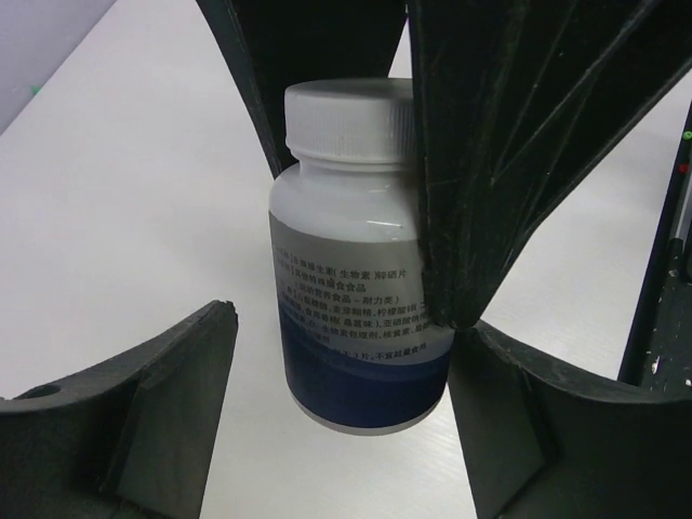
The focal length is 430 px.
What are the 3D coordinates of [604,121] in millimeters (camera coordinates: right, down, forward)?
(51, -28, 83)

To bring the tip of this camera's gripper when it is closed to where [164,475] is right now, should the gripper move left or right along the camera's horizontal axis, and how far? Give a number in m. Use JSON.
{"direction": "left", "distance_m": 0.035}

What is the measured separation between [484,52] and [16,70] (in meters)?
0.627

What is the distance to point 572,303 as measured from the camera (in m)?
0.396

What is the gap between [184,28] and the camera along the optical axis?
531 millimetres

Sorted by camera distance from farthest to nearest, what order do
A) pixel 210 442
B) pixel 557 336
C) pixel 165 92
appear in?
pixel 165 92, pixel 557 336, pixel 210 442

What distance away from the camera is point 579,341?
0.384 m

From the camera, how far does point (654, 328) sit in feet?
1.264

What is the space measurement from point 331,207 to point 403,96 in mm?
25

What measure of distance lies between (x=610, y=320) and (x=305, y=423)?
11.57 inches

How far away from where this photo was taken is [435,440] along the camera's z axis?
14.23 inches

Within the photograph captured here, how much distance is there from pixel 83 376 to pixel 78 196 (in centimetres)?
45.1

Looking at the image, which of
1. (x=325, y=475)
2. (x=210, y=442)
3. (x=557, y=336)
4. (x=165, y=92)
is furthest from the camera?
(x=165, y=92)

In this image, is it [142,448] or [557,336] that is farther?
[557,336]

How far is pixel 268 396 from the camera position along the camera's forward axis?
0.379m

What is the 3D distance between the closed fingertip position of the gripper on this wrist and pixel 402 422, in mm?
48

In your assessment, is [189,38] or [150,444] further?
[189,38]

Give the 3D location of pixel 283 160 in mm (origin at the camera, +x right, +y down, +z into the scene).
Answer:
(-18, -28, 118)

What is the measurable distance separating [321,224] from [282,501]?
0.338 meters

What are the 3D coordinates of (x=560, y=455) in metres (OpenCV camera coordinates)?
(0.033, 0.030, 0.066)

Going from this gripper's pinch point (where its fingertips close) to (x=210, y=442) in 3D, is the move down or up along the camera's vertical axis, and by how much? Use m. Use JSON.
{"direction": "down", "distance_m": 0.033}

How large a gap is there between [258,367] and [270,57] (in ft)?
1.065

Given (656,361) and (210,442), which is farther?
(656,361)

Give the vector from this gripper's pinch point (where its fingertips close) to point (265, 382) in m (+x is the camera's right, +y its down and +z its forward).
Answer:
(-0.070, 0.091, 0.234)

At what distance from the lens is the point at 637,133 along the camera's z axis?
454mm

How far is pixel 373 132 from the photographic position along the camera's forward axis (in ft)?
0.262

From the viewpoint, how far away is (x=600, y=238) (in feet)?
1.365
